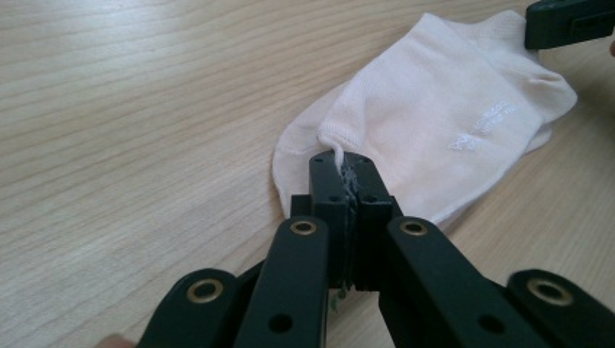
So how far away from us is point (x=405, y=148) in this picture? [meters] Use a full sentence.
Point (x=405, y=148) lies at roughly 0.135 metres from the camera.

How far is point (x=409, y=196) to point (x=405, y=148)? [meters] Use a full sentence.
Going straight from point (x=409, y=196) to point (x=405, y=148) covers 0.026 metres.

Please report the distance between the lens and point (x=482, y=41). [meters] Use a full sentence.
As far as I can tell, point (x=482, y=41) is 0.188 metres from the camera.

